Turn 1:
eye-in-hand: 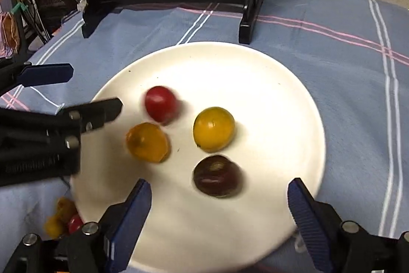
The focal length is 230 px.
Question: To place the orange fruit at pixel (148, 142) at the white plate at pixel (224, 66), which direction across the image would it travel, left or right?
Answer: right

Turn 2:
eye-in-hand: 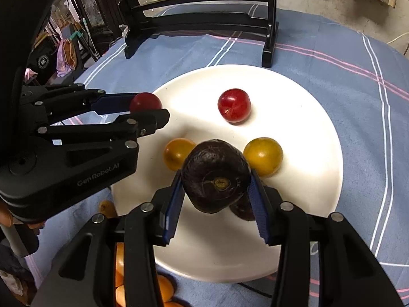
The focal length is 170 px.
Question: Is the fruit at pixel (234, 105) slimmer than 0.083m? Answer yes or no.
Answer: yes

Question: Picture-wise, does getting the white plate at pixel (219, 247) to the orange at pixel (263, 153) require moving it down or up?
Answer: up

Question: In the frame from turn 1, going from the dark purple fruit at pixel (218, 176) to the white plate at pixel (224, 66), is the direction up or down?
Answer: up

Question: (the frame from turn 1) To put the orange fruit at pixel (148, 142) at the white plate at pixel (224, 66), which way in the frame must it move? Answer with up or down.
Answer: up

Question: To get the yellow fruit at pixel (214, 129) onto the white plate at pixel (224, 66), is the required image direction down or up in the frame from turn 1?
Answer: up

